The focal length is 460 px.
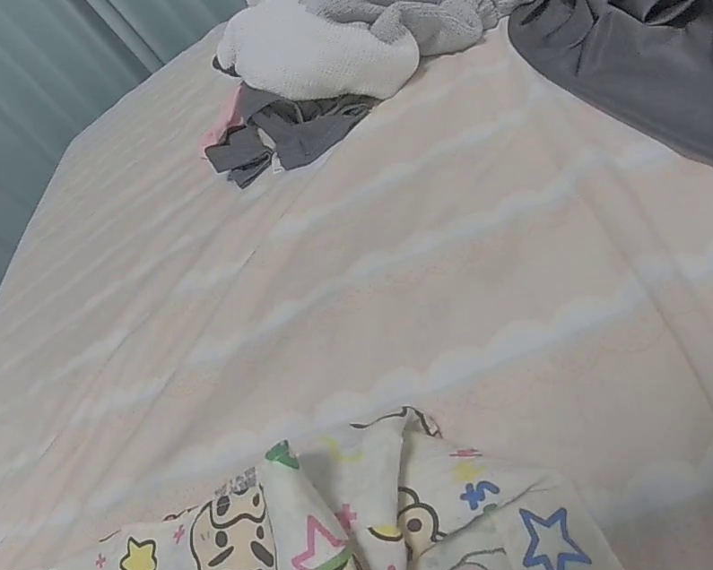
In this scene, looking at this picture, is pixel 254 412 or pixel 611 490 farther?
pixel 254 412

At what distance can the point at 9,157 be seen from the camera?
126.8 centimetres

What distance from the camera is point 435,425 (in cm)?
18.2

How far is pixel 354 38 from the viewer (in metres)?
0.34

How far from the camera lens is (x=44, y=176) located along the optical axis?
135.3cm

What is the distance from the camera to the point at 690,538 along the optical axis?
117mm

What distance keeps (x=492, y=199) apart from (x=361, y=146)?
130 millimetres

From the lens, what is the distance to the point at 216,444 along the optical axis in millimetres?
222

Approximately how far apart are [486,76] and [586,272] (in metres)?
0.20

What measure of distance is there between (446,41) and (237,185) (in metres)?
0.21

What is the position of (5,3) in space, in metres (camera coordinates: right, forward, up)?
(-0.925, 0.993, 0.839)

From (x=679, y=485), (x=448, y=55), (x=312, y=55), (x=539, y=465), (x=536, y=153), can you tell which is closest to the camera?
(x=679, y=485)

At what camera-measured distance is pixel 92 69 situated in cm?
120.4

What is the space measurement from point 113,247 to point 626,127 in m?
0.47

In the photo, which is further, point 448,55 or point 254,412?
point 448,55

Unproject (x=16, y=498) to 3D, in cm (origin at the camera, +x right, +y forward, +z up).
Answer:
(-25.5, 26.8, -15.6)

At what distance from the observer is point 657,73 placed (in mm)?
247

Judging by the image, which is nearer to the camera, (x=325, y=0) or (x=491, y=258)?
(x=491, y=258)

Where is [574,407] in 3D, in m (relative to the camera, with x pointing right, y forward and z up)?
(0.082, 0.163, -0.043)

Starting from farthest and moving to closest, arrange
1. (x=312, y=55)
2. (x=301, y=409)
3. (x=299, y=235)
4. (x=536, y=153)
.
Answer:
1. (x=312, y=55)
2. (x=299, y=235)
3. (x=536, y=153)
4. (x=301, y=409)

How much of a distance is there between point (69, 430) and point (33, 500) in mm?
59

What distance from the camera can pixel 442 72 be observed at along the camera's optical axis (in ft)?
1.22

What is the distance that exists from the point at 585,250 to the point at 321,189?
186 millimetres
